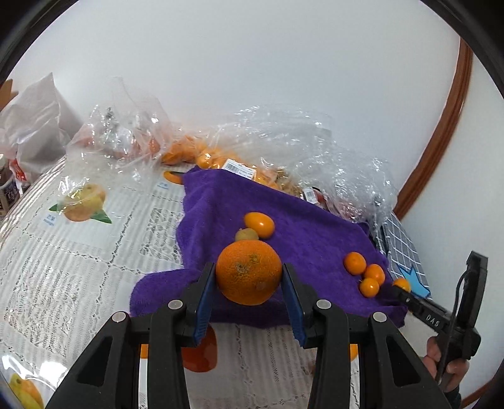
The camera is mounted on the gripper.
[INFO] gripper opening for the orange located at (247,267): 0.039 m
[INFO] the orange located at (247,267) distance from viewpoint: 0.105 m
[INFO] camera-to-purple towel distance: 0.315 m
